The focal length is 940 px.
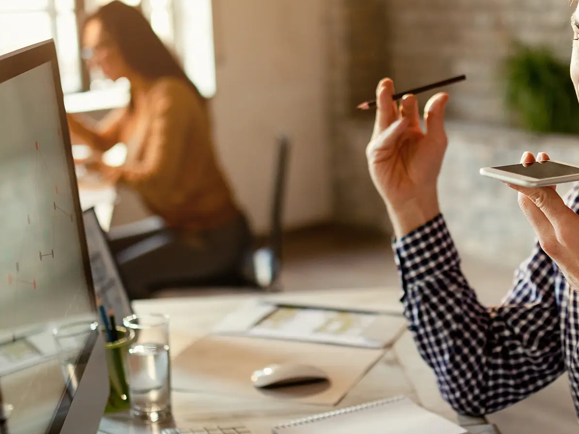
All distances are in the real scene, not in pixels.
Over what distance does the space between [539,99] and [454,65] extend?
2.79 feet

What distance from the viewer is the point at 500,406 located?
4.79ft

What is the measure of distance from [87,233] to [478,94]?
12.3 feet

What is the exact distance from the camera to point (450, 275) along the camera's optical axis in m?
1.48

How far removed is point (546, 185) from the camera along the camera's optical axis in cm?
98

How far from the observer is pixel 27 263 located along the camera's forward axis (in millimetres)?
916

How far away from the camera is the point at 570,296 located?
1.39 m

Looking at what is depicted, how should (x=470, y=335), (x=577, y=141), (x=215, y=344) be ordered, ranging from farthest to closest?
(x=577, y=141)
(x=215, y=344)
(x=470, y=335)

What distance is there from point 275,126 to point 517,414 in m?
2.68

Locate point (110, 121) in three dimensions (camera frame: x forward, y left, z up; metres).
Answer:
(3.67, 0.69, 0.37)

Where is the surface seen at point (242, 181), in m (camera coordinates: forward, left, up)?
(5.21, 0.25, 0.20)

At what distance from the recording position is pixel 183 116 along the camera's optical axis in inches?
130

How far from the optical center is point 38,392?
35.8 inches

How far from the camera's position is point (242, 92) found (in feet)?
16.8

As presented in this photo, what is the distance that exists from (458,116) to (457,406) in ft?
12.7

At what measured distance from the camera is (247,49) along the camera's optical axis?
510cm

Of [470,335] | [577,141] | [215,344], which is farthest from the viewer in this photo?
[577,141]

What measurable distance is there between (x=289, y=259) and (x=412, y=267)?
133 inches

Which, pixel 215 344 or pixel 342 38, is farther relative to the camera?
pixel 342 38

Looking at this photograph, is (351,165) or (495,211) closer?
(495,211)

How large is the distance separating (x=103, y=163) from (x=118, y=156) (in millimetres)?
183

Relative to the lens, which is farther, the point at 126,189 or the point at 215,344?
the point at 126,189

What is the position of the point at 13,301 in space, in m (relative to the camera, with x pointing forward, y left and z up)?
(0.85, 0.24, -0.07)
